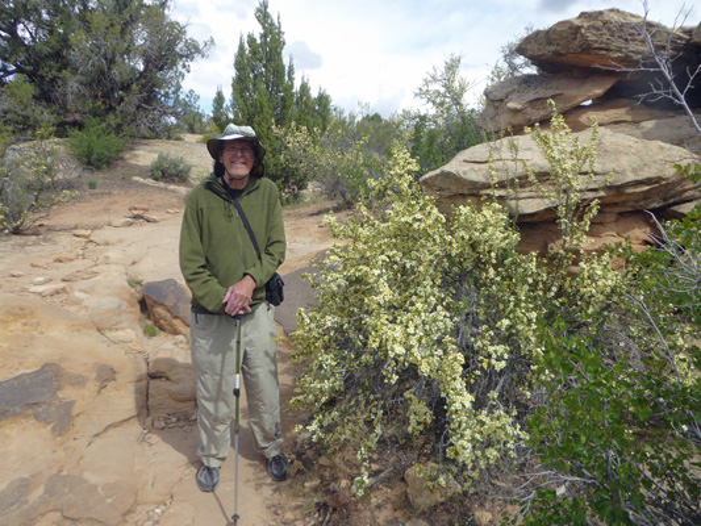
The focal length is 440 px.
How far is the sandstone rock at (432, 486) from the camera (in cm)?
259.4
